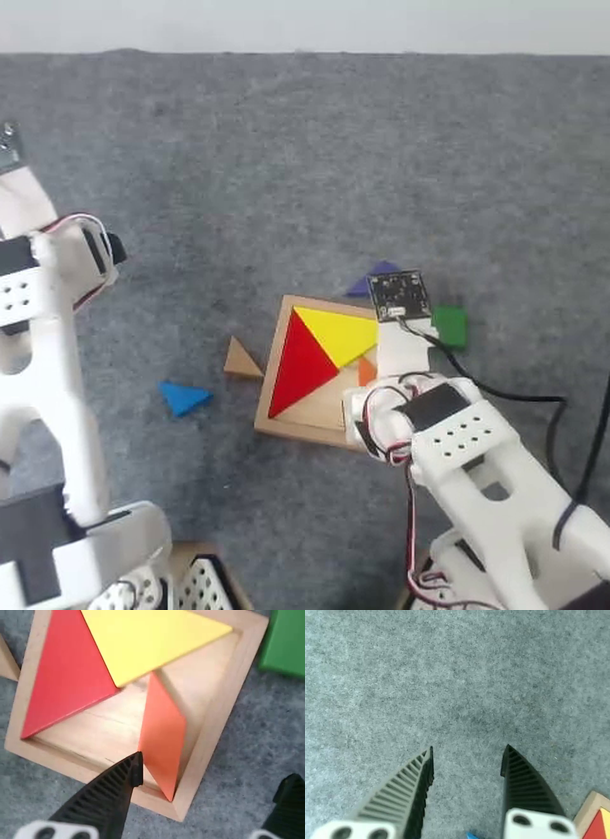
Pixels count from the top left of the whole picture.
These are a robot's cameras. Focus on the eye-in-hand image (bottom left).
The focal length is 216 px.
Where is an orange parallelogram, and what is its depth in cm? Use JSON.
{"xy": [162, 736], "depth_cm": 13.0}
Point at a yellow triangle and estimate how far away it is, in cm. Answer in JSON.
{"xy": [143, 638], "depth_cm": 12.6}
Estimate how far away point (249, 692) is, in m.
0.125
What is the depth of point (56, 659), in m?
0.136
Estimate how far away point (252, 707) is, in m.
0.125
